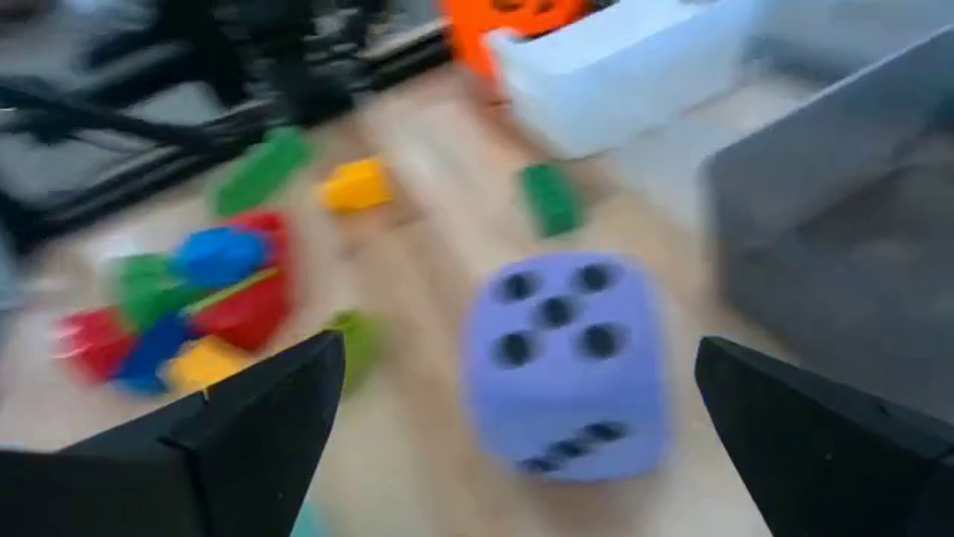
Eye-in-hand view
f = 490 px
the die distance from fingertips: 81 mm
